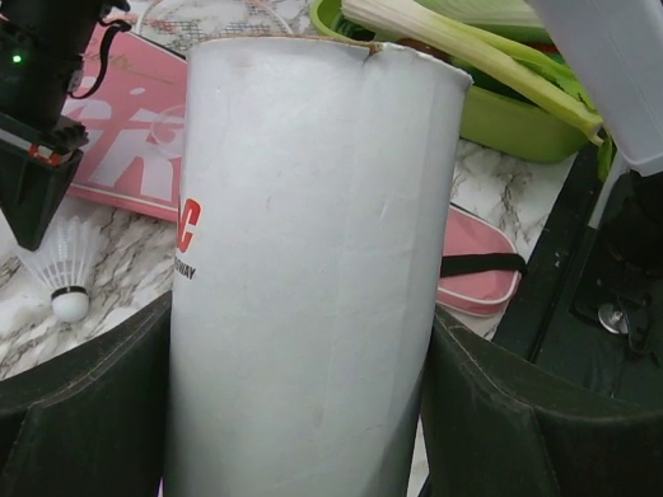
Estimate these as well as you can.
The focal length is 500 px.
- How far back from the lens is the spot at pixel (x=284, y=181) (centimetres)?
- About 8.5 centimetres from the camera.
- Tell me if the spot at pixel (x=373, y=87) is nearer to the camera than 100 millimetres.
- Yep.
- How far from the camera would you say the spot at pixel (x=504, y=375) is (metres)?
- The spot at pixel (x=504, y=375) sits about 0.090 metres away.
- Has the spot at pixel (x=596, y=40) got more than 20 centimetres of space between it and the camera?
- Yep.
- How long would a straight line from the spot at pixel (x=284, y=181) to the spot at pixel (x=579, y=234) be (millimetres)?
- Estimated: 477 millimetres.
